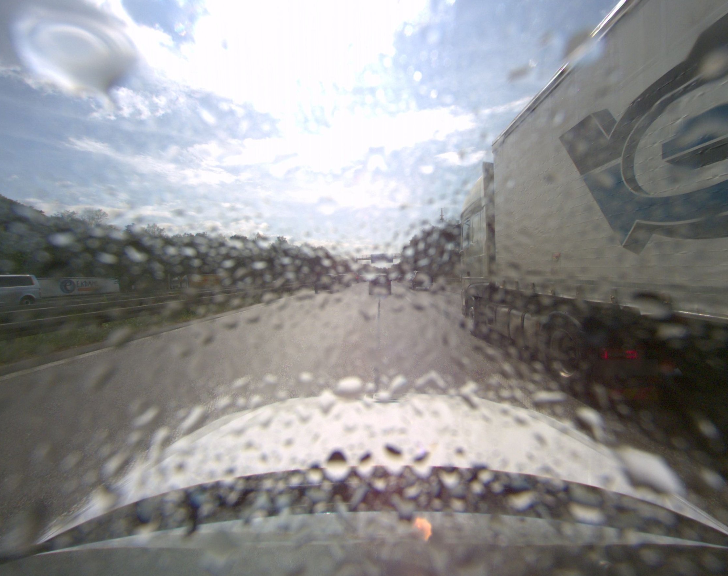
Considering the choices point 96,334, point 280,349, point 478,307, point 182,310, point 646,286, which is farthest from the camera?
point 182,310

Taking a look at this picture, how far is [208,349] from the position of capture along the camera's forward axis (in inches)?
272

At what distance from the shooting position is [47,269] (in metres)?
79.3

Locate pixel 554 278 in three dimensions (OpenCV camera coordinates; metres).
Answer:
(2.55, -0.13, 4.13)

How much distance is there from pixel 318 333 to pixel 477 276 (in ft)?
13.8

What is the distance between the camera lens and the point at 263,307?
15.9 m

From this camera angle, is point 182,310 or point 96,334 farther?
point 182,310

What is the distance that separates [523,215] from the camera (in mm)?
4743

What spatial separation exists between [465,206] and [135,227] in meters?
96.1

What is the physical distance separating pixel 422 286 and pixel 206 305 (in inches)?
742

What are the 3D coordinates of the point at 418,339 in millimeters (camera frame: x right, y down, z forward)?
(1270, 1160, 7321)

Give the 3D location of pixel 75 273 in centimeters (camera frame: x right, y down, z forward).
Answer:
(-5280, -272, 6082)

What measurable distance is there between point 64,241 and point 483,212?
78.3m

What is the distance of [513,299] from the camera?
660cm

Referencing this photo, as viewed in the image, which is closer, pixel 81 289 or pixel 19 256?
pixel 19 256

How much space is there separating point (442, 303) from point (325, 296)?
999 cm

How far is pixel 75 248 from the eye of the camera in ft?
196

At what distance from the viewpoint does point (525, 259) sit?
483cm

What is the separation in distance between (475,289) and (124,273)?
185 ft

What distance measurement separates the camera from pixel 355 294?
24678 millimetres

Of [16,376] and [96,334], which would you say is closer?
[16,376]

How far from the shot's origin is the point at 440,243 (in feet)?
230

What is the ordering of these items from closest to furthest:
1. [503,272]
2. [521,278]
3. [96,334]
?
[521,278] → [503,272] → [96,334]
